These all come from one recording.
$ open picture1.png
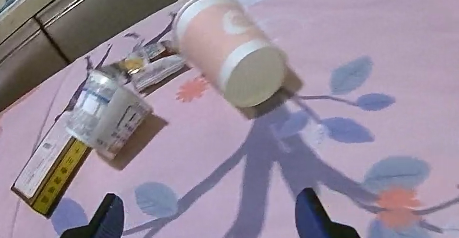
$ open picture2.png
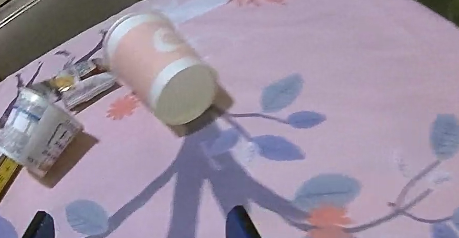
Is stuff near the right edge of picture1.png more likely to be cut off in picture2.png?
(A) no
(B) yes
A
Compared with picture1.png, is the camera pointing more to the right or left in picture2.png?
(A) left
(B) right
B
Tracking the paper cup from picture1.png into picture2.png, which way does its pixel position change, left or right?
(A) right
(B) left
B
